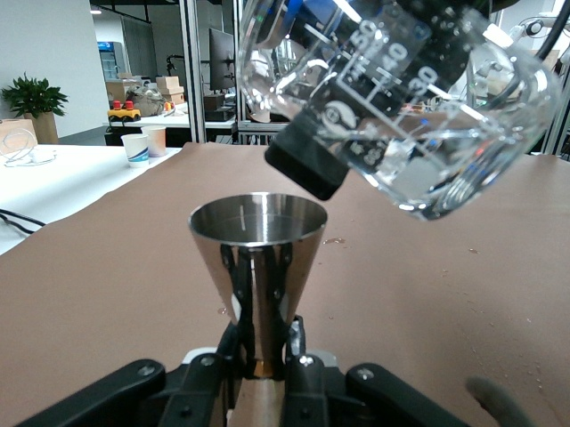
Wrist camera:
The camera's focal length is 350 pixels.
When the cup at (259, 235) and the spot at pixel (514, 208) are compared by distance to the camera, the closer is the cup at (259, 235).
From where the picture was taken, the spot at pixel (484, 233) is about 22.2 inches away.
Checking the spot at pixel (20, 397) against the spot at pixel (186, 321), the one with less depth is the spot at pixel (20, 397).
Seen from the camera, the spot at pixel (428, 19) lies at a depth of 5.1 inches.
